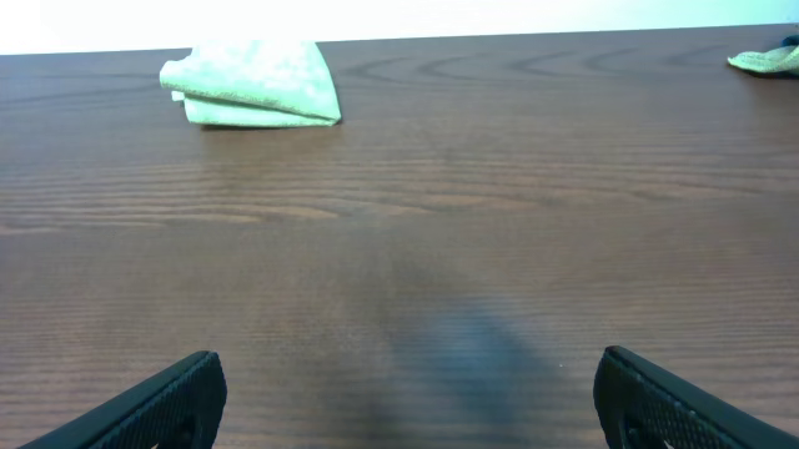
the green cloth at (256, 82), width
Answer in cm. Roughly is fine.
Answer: 8
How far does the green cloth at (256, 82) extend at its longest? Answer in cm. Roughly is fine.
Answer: 15
